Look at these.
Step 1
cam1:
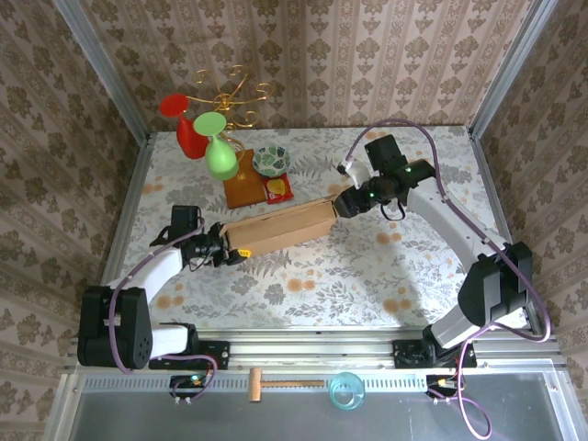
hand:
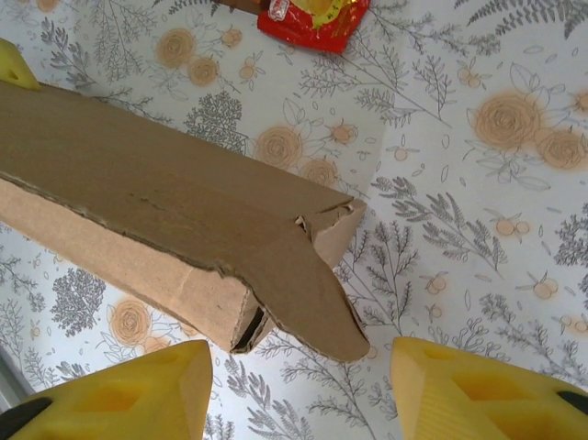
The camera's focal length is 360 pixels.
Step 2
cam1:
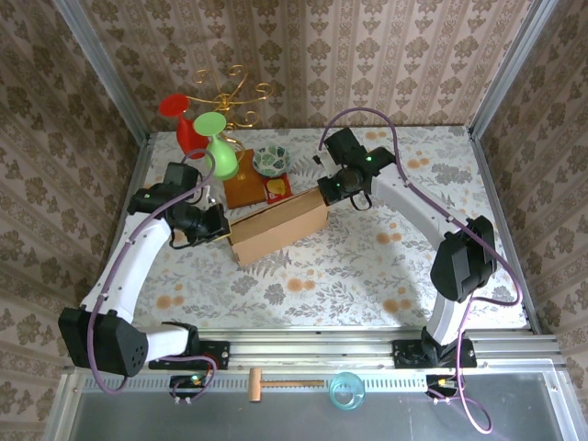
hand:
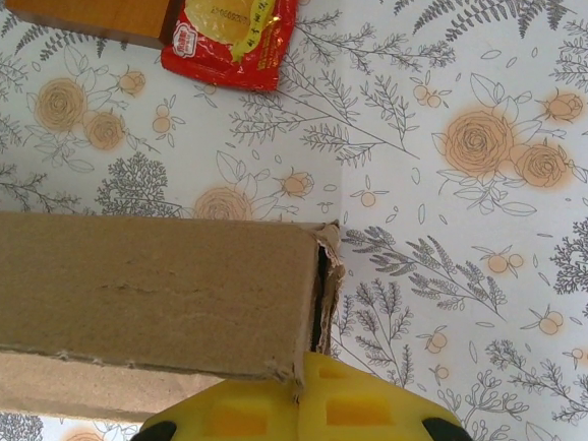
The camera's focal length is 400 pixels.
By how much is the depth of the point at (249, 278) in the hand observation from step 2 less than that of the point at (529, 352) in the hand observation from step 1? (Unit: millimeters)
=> 152 mm.
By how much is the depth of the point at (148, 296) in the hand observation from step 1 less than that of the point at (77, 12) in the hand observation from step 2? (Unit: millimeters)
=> 136 mm.
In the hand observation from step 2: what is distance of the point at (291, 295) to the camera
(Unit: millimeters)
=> Approximately 79 mm.
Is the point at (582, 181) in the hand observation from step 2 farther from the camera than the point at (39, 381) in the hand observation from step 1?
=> No.
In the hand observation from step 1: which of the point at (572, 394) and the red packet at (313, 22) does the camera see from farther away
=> The red packet at (313, 22).
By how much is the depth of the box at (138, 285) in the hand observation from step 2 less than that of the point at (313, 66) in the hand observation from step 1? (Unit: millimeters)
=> 216 mm.
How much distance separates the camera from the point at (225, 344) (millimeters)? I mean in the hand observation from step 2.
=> Approximately 70 mm.
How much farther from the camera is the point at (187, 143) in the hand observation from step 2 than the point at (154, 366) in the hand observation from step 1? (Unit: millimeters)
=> 199 mm.
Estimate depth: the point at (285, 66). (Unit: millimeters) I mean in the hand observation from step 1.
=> Approximately 305 mm.
